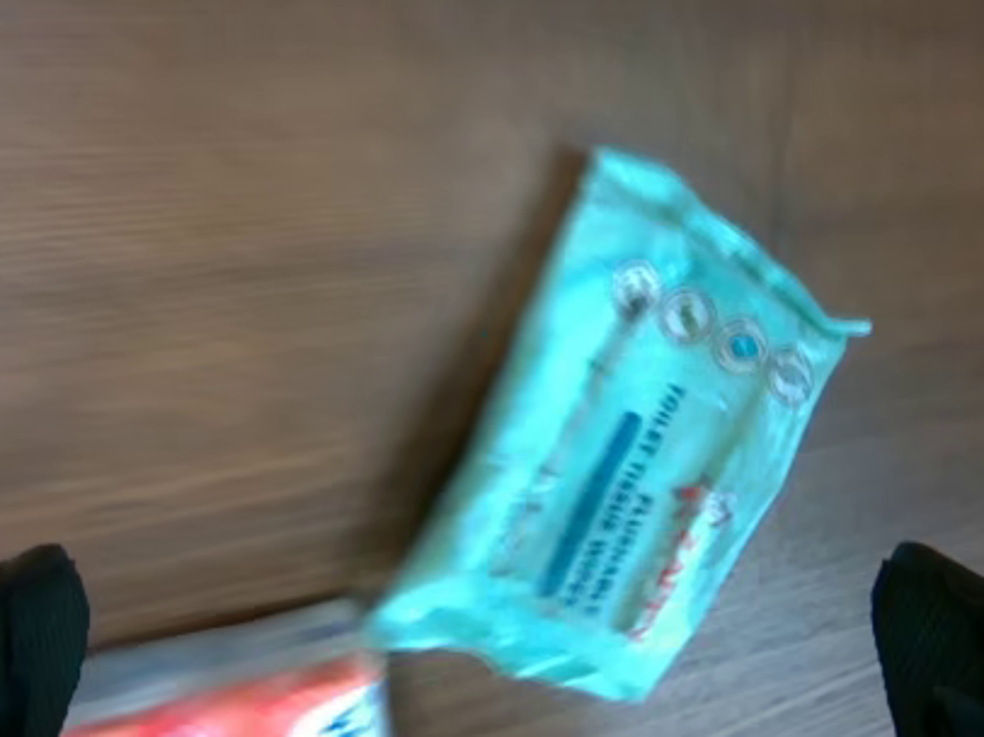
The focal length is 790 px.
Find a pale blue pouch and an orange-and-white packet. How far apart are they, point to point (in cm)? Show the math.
Pale blue pouch: pixel (677, 343), depth: about 18.6 cm
Orange-and-white packet: pixel (270, 682), depth: about 16.2 cm
Difference across the image: about 11.3 cm
Depth difference = 18.6 - 16.2 = 2.4 cm
Total distance = sqrt(difference across the image^2 + depth difference^2) = sqrt(11.3^2 + 2.4^2) = 11.6 cm
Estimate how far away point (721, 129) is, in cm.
21.2
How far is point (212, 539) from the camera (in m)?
0.179
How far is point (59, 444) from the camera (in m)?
0.163
